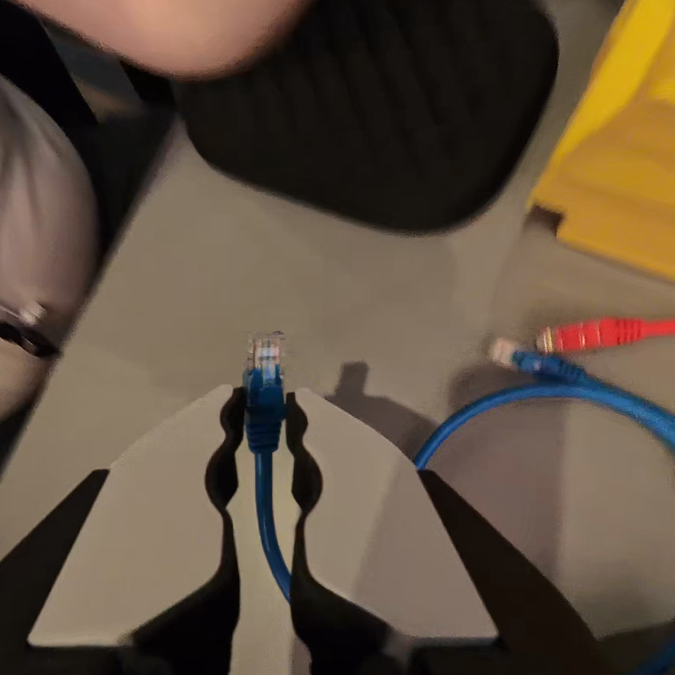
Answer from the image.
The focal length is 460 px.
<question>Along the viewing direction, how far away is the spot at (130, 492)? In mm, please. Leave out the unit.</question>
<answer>80</answer>
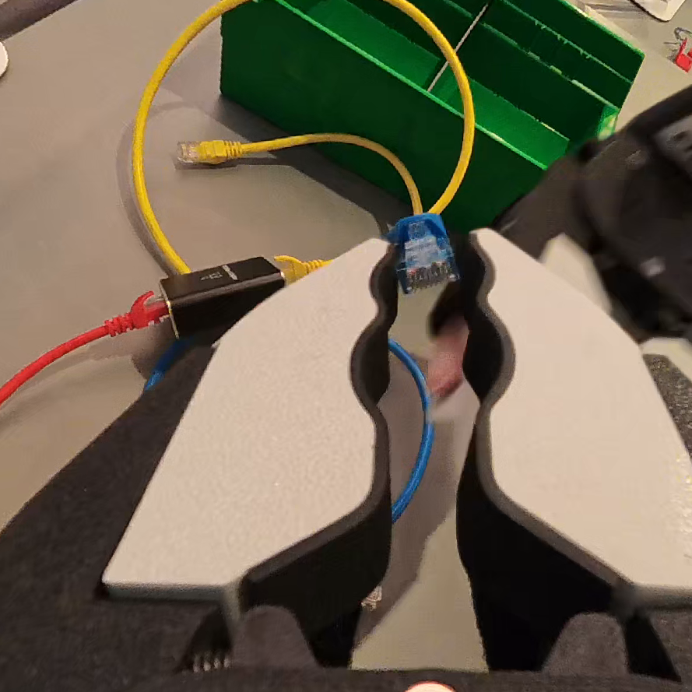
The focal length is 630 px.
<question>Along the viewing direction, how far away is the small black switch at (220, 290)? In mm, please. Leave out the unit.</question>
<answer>329</answer>
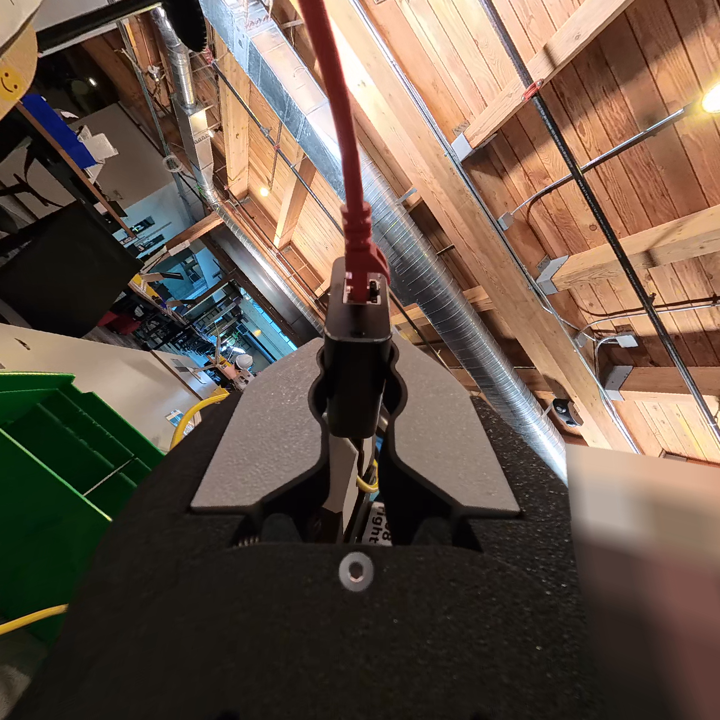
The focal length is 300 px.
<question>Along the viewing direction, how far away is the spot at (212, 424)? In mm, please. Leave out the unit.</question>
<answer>81</answer>
